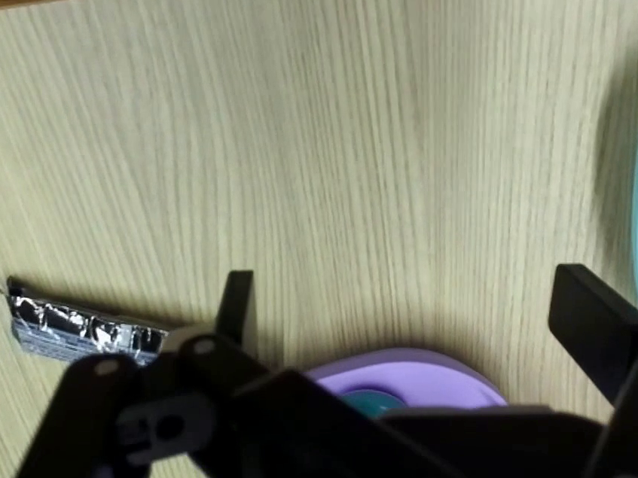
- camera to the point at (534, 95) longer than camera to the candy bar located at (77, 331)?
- No.
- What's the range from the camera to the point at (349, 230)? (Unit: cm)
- 28.6 centimetres.
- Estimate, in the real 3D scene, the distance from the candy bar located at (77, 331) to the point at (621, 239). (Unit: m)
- 0.292 metres.
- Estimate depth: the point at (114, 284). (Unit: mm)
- 315 millimetres.
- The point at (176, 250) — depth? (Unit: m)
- 0.301 metres.
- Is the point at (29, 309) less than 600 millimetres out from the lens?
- Yes.
